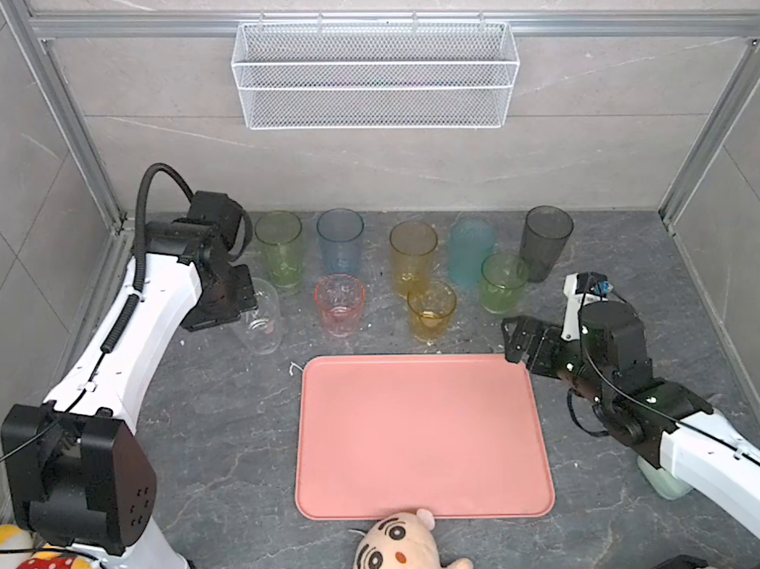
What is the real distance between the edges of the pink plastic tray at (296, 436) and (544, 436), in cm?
39.1
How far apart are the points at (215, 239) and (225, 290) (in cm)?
10.9
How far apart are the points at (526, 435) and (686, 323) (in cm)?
40.1
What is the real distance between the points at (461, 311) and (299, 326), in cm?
30.1
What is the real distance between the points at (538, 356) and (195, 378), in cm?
57.1
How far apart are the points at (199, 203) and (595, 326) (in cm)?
46.9
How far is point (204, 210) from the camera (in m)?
0.68
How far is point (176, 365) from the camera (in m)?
1.01
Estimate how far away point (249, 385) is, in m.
0.98
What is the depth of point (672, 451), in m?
0.56
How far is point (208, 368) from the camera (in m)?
1.00
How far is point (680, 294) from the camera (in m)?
1.11
